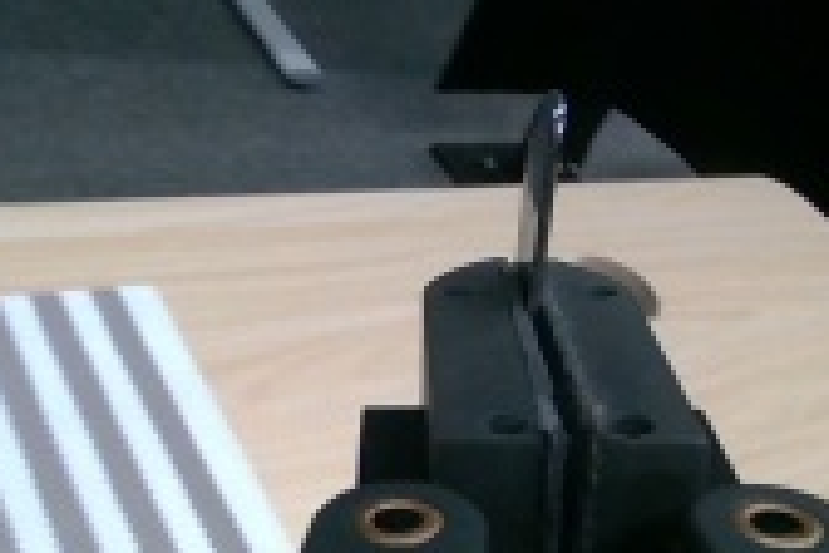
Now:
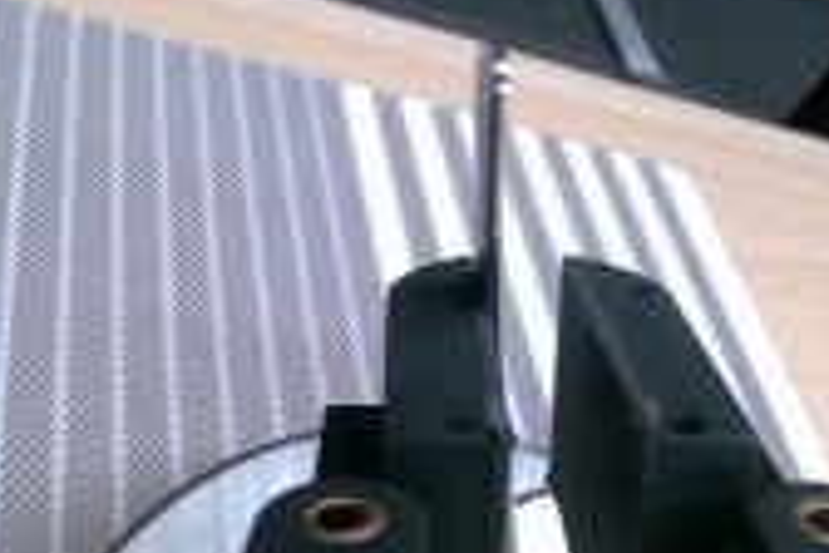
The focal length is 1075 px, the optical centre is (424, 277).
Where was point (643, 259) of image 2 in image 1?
[94, 410]
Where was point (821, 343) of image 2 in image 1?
[307, 432]
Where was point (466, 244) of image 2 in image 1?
out of view
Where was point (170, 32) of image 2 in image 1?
out of view
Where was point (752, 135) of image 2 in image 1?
[241, 215]
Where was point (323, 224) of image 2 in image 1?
out of view
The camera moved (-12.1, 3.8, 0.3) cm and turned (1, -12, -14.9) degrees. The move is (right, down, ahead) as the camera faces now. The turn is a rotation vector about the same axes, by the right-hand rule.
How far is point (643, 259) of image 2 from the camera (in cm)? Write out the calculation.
In image 1: (94, 410)
Lens distortion: small
Without the rotation = (94, 410) rotated by (-1, 12, 14.9) degrees = (302, 365)
Parallax in x = 302 − 643 = -341 px
Pixels from centre = 302 − 424 = -122 px
Depth = (focal length × move right − pixels from centre × move ahead) / parallax = (1075 × (-12.1) − (-122) × 0.3) / (-341) = (-13007.5 − (-36.6)) / (-341) = -12970.9 / (-341) = 38.0 cm
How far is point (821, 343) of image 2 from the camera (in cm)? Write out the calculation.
In image 1: (307, 432)
Lens distortion: small
Without the rotation = (307, 432) rotated by (-1, 12, 14.9) degrees = (492, 444)
Parallax in x = 492 − 821 = -329 px
Pixels from centre = 492 − 424 = 68 px
Depth = (focal length × move right − pixels from centre × move ahead) / parallax = (1075 × (-12.1) − 68 × 0.3) / (-329) = (-13007.5 − 20.4) / (-329) = -13027.9 / (-329) = 39.6 cm
